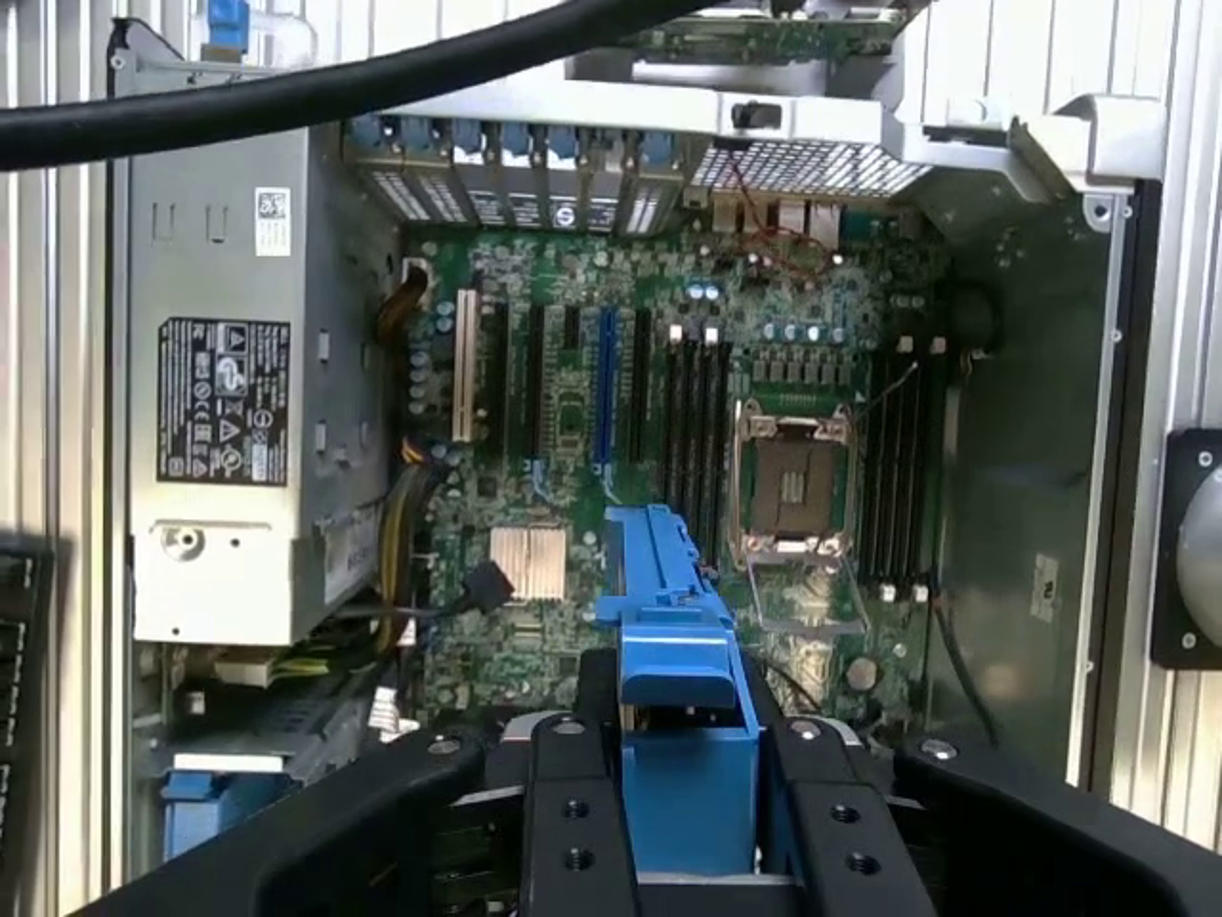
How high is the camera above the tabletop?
It's 47.1 cm up.
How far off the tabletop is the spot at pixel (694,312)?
Its height is 2.1 cm.
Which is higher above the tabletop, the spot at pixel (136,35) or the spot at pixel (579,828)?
It's the spot at pixel (579,828).
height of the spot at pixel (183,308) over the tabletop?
Its height is 17.0 cm.
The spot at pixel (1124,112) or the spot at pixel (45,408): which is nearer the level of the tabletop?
The spot at pixel (45,408) is lower.
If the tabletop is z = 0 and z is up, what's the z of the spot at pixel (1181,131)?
Its height is 0.0 cm.
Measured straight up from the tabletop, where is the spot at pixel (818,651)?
Its height is 2.2 cm.
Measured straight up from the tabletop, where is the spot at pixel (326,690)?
It's 8.6 cm up.
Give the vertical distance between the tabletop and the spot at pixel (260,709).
It's 11.4 cm up.
